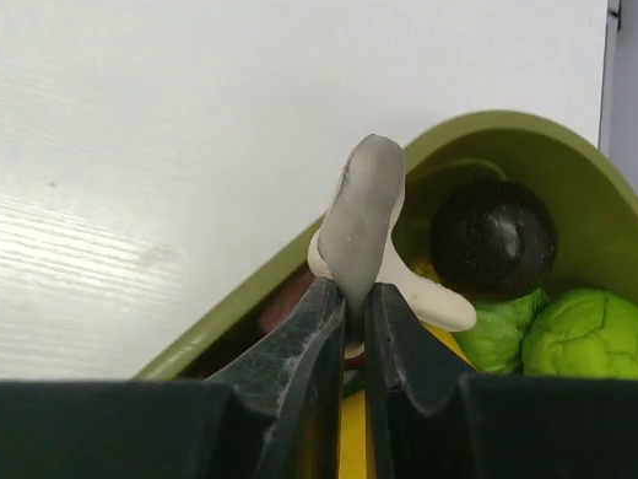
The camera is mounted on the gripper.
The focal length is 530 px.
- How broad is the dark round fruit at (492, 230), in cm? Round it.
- about 6 cm
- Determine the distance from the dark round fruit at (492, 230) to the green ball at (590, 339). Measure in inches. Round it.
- about 3 in
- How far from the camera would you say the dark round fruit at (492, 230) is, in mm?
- about 255 mm
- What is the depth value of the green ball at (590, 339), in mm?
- about 262 mm
